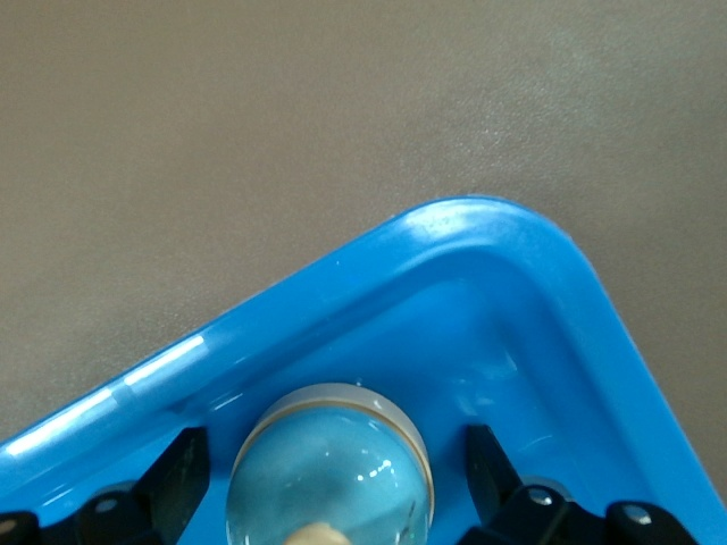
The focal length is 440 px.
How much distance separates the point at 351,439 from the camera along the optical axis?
0.382 ft

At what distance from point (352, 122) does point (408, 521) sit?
0.12 meters

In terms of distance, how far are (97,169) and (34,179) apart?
2.2 cm

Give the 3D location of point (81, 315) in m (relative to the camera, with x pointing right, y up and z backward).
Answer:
(-0.098, -0.014, -0.150)

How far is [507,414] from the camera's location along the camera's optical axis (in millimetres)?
145

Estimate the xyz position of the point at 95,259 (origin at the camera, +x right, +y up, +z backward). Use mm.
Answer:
(-93, 5, -149)

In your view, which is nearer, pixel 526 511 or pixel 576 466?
pixel 526 511

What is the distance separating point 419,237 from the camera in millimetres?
113

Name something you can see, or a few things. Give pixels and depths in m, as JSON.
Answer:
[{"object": "pale blue domed bell", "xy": [342, 443], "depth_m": 0.116}, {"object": "tray floor", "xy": [510, 340], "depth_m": 0.142}]

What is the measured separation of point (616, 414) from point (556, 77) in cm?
10.5

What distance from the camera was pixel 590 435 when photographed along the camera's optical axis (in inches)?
5.04

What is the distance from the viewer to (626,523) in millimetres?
93

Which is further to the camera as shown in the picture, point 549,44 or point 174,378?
point 549,44

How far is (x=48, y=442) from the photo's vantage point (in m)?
0.12

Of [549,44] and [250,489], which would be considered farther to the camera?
[549,44]

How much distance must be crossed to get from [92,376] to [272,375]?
64mm

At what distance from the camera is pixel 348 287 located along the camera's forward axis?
0.373 feet

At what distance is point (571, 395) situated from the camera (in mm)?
127
